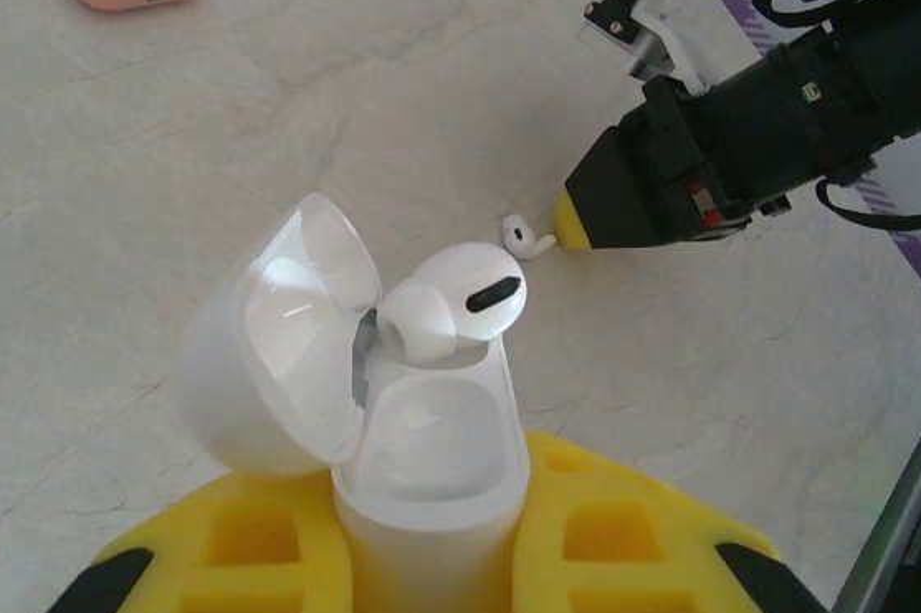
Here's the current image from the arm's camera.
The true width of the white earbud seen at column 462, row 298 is 1.4 cm.
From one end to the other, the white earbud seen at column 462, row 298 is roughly 2.2 cm.
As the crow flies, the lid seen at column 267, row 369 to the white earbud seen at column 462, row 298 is 3.7 cm.
